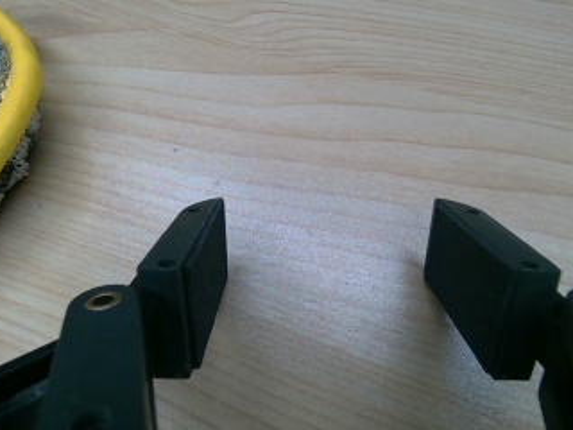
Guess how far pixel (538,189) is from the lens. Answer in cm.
12.2
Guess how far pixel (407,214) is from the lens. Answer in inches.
4.7
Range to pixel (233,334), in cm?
10.2
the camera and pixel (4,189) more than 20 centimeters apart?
nope
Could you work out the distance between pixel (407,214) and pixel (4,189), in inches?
4.8
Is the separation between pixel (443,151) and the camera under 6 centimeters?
nope
